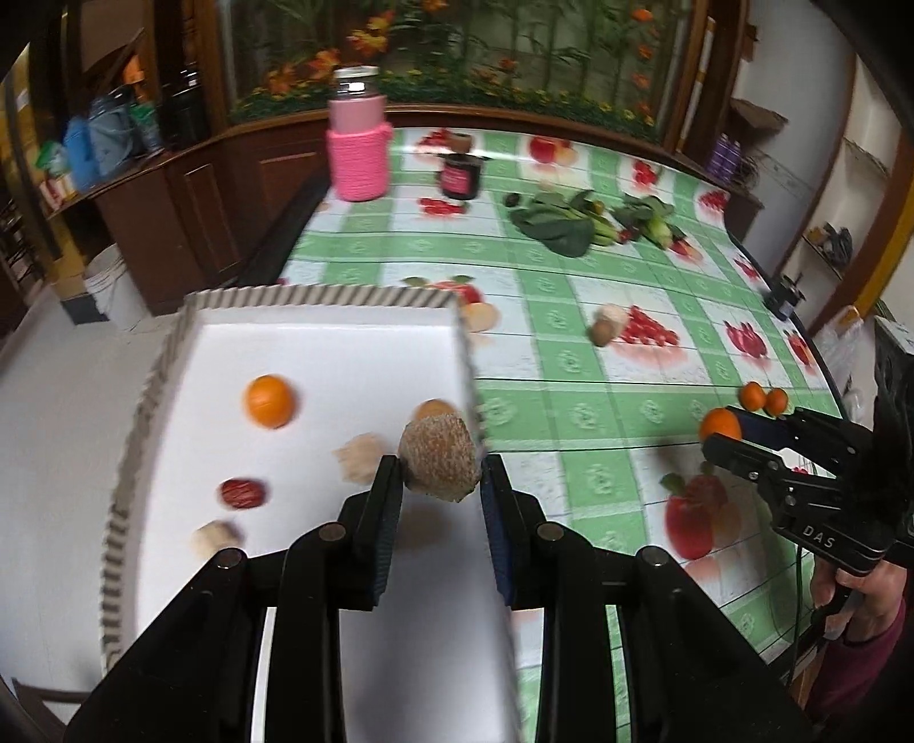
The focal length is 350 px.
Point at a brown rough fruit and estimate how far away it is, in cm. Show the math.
Position in the image: (436, 452)
Edge pixels: (428, 417), (447, 500)
Apparent size = sqrt((447 - 428)^2 + (500 - 417)^2) = 85 px
Real size: about 2.9 cm
Distance = focal length * real size / apparent size = 350 * 2.9 / 85 = 11.9 cm
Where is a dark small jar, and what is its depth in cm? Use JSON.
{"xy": [461, 174], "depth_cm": 41.2}
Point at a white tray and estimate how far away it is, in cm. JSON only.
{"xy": [427, 664], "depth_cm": 14.0}
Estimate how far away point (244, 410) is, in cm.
21.9
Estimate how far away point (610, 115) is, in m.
1.006
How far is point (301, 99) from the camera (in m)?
0.884
